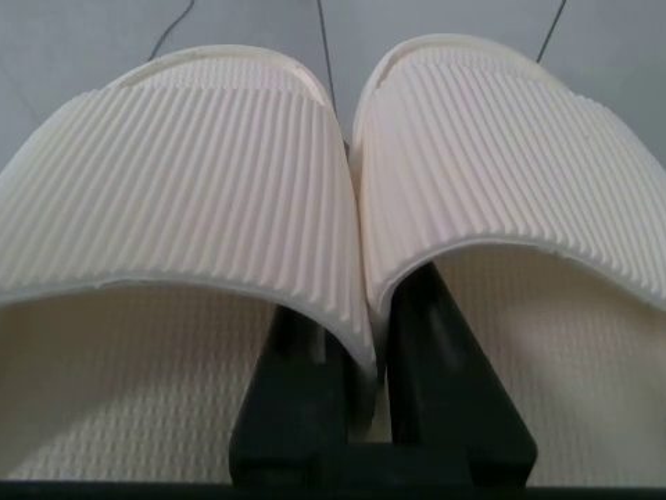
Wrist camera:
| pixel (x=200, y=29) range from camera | 103.4 centimeters. |
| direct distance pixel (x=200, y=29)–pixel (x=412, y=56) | 102.6 centimeters. |
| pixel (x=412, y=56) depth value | 16.9 centimeters. |
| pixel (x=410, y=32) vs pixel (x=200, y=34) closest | Pixel (x=410, y=32). |
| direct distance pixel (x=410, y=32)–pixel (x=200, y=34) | 76.6 centimeters. |
